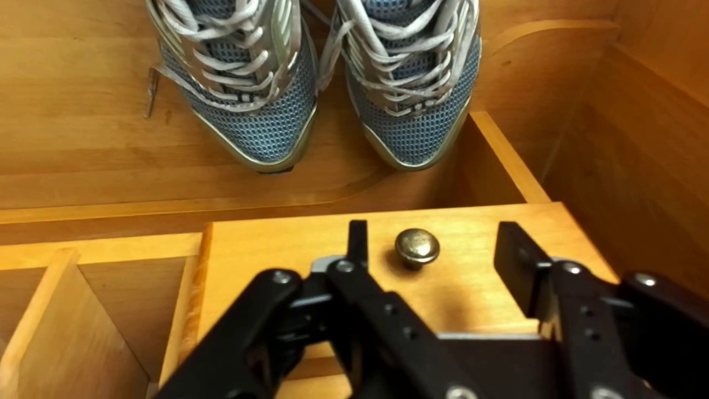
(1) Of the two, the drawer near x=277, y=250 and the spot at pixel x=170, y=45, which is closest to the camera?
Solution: drawer near x=277, y=250
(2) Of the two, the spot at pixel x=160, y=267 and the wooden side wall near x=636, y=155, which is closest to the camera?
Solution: spot at pixel x=160, y=267
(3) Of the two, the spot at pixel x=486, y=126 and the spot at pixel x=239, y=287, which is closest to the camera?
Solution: spot at pixel x=239, y=287
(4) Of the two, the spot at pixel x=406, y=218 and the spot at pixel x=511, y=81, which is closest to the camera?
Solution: spot at pixel x=406, y=218
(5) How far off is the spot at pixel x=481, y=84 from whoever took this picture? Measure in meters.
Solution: 0.347
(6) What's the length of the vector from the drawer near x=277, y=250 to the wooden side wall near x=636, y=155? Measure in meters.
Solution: 0.286
